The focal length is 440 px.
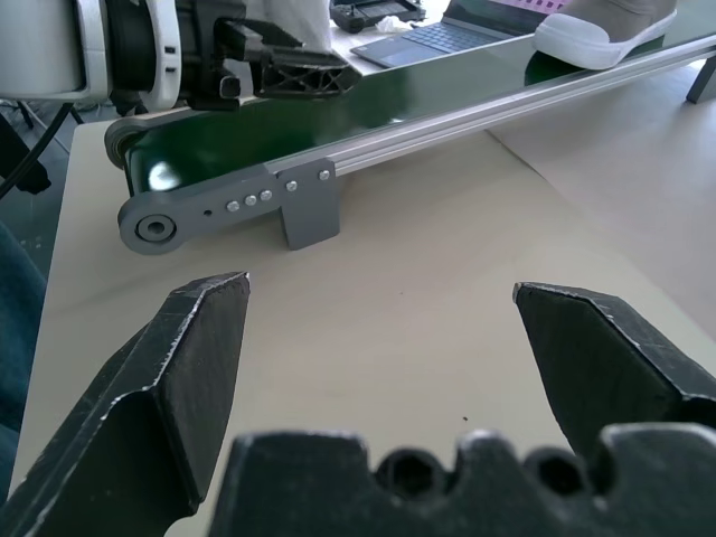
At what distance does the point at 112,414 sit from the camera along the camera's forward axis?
0.182 feet

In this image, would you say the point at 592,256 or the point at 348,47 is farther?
the point at 348,47

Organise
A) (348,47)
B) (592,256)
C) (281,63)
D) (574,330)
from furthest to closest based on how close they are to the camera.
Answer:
(348,47), (592,256), (281,63), (574,330)

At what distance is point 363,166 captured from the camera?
1.000ft

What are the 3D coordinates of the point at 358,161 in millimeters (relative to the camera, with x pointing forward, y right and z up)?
(300, 4, 71)

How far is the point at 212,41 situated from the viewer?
0.730ft

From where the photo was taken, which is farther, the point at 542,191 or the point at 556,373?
the point at 542,191

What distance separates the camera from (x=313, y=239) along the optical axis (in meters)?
0.32

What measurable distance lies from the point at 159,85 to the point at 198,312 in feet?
0.60

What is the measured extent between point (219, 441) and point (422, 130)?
27.3 cm

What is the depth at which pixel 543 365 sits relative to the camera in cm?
9.1

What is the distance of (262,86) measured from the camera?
0.24 meters

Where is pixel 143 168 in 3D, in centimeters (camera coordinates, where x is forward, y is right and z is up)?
(27.0, -12.9, 6.0)

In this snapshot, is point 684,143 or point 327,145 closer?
point 327,145

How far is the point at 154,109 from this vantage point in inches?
8.78

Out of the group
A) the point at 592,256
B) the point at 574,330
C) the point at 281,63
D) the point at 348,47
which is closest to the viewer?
the point at 574,330

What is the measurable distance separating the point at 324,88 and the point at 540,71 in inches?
8.33

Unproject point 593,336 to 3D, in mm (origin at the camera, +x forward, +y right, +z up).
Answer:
(74, 41, -12)

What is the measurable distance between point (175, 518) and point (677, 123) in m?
0.56

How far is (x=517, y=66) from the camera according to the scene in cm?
36.8

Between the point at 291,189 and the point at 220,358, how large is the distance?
0.21 metres

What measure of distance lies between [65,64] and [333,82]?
13.2 cm

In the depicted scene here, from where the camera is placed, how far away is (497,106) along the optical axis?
32.8 cm
